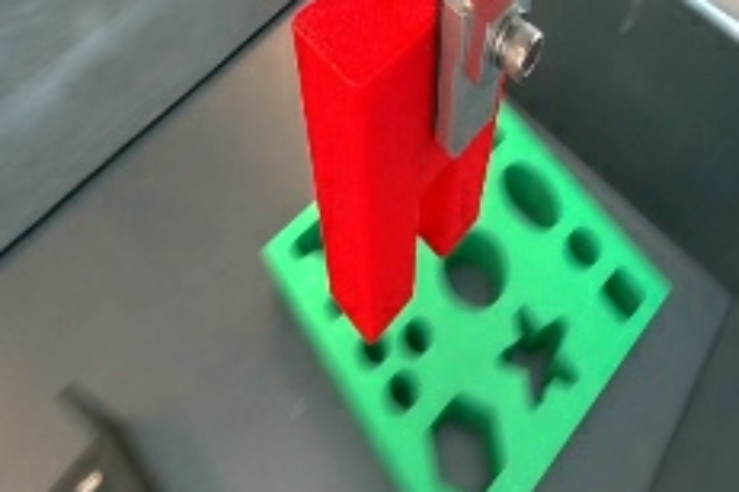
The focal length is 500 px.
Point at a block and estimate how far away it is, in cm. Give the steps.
Position in the image: (500, 346)
Endpoints: (352, 414), (635, 246)
Size in pixels = sqrt((635 - 352)**2 + (414 - 246)**2) = 329 px
True size ~ 24.5 cm
Distance = focal length * true size / size in pixels = 500 * 24.5 / 329 = 37.2 cm
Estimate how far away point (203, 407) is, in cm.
39.5
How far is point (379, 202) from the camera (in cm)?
15.0
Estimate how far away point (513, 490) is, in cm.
33.0
